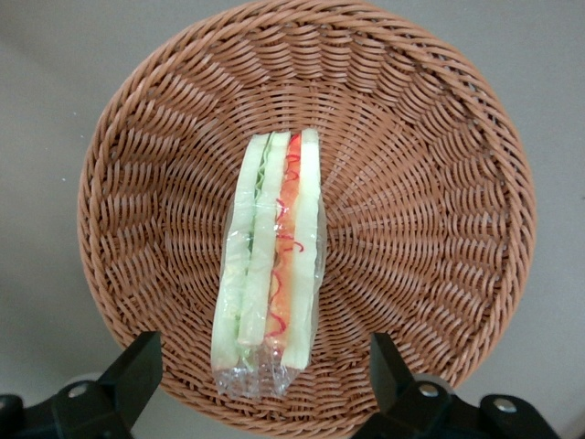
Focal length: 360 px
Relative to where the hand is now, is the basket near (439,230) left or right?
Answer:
right
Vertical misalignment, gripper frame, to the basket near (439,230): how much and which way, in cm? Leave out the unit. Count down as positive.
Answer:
-3.1
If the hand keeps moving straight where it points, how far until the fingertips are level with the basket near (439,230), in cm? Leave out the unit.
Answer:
10.6
